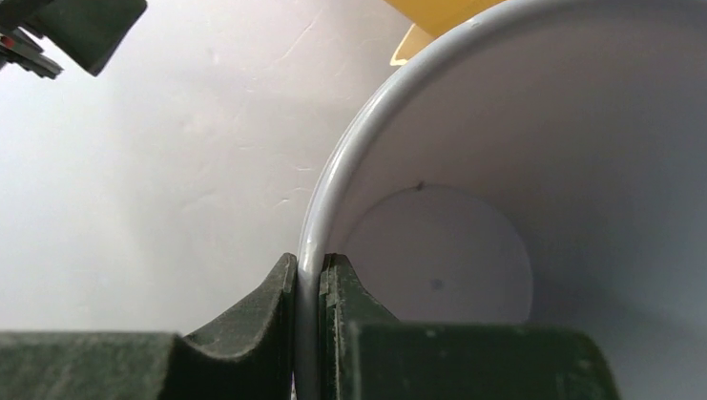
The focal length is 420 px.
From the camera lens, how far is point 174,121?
24.41 inches

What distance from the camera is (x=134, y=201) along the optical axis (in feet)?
2.014

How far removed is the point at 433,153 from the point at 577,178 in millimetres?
69

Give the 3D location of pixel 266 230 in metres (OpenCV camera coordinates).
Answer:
(-0.143, 0.050, 0.673)

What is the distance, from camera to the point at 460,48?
0.130 meters

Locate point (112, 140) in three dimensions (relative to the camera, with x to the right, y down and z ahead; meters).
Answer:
(-0.359, -0.088, 0.599)

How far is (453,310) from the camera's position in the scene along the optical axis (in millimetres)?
207

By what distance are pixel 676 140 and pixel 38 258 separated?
73.4 centimetres

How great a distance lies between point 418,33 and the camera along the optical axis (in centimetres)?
62.9

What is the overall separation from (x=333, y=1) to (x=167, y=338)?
716 millimetres

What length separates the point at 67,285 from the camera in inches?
23.54

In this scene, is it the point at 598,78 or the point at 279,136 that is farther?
the point at 279,136

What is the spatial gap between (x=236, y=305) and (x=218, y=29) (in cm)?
62.9

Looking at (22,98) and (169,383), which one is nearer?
(169,383)

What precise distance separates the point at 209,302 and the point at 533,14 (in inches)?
25.26

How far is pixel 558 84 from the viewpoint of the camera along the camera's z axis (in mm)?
164

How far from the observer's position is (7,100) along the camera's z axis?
55.7 cm

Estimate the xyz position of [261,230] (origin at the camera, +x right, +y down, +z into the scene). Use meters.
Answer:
(-0.150, 0.050, 0.670)

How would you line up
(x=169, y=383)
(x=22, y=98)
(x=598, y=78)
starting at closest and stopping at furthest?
1. (x=169, y=383)
2. (x=598, y=78)
3. (x=22, y=98)

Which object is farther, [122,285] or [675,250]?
[122,285]

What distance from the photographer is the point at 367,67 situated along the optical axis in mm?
693

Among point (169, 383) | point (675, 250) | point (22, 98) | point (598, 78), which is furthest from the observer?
point (22, 98)

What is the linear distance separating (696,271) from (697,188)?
3.5 centimetres
